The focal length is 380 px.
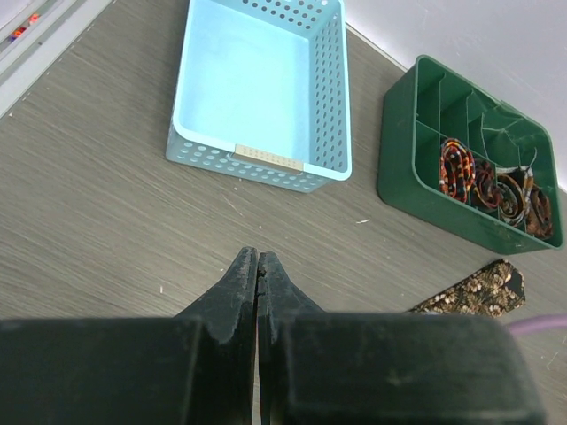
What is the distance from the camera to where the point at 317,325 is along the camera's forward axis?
0.034 m

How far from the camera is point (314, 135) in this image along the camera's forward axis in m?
0.525

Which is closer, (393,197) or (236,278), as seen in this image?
(236,278)

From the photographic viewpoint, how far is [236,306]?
0.294 feet

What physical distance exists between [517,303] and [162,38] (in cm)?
66.3

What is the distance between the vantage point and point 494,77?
0.690 m

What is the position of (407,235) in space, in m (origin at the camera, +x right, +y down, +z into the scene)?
(0.180, 0.033, 0.571)

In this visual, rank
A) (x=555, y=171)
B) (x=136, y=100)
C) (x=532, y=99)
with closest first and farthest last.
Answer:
(x=136, y=100)
(x=555, y=171)
(x=532, y=99)

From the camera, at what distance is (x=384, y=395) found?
1.20 inches

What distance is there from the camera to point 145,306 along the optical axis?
0.376m

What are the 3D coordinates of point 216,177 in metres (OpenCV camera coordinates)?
(-0.081, -0.042, 0.456)

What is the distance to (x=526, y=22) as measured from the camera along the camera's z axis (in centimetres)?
60.0

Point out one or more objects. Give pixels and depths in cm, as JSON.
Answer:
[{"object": "light blue basket", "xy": [267, 161], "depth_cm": 39.5}]

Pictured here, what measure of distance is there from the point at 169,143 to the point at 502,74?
23.52 inches

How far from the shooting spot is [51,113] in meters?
0.391

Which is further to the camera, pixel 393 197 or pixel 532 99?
pixel 532 99

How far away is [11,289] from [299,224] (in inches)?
12.40

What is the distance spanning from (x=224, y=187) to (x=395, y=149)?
252 millimetres
